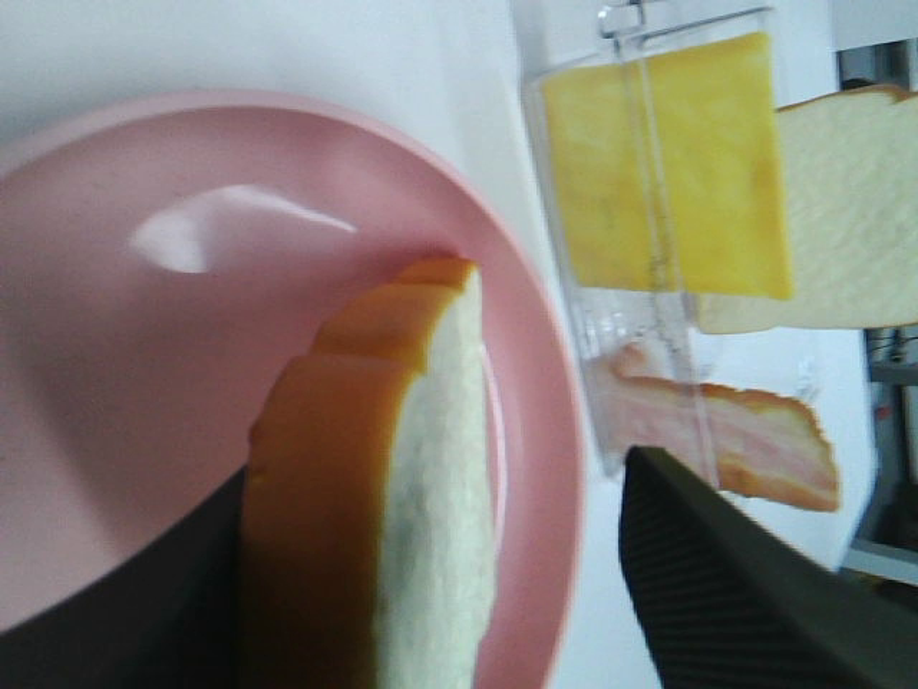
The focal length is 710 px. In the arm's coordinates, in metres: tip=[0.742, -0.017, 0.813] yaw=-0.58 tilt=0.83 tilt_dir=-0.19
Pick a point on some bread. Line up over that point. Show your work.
Bread: pixel (373, 546)
Going straight down, the gripper lands at: (231, 423)
Gap right in the image ≈ -0.031 m, after correcting for the viewing angle (in raw pixels, the point is right of the landing spot)
Gap up in the image ≈ 0.006 m, after correcting for the viewing angle (in raw pixels, the point is below the landing spot)
Image right, in the arm's axes = (cos(yaw), sin(yaw)) = (cos(-0.58), sin(-0.58)) = (0.836, -0.548)
Image up, in the arm's axes = (-sin(yaw), cos(yaw)) = (0.548, 0.836)
Move = gap right × image right + gap up × image up = -0.031 × (0.836, -0.548) + 0.006 × (0.548, 0.836) = (-0.023, 0.022) m
Target = tip + move = (0.742, -0.017) + (-0.023, 0.022) = (0.719, 0.005) m
Distance to move = √((-0.023)² + 0.022²) = 0.032 m
Lined up before the move (within 0.02 m)? 0.032 ≥ 0.02, so no
